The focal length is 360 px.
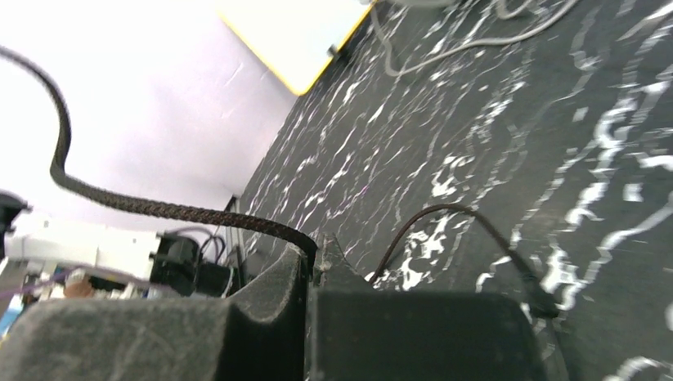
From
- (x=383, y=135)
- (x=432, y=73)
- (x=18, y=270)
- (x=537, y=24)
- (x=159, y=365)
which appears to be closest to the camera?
(x=159, y=365)

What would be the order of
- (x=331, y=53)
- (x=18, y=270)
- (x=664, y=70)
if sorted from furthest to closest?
1. (x=18, y=270)
2. (x=331, y=53)
3. (x=664, y=70)

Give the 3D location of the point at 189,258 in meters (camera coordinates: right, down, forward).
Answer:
(-0.244, 0.113, 0.581)

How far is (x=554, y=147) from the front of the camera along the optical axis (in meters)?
0.246

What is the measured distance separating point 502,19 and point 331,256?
0.343 metres

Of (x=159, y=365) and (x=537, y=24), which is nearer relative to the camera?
(x=159, y=365)

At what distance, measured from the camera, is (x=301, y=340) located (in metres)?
0.089

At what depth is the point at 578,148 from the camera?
0.759 ft

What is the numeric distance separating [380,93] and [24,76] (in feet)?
2.299

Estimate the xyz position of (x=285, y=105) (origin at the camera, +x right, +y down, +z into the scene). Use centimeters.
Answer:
(-12.1, -20.1, 84.6)

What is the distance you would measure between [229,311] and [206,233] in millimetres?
944

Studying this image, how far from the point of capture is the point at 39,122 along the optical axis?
72.1 cm

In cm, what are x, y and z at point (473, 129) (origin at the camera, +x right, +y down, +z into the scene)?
(12.2, -5.4, 31.7)

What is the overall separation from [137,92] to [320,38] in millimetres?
412

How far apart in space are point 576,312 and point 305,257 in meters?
0.166

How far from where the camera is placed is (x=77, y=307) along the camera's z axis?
3.3 centimetres

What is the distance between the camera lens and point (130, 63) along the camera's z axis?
2.377 feet

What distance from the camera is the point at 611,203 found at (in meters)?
0.202

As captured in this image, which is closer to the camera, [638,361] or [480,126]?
[638,361]

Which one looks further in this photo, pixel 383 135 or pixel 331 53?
pixel 331 53

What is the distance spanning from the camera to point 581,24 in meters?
0.270

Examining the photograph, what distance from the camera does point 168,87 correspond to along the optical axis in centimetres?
76.2

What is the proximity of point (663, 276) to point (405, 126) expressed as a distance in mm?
277
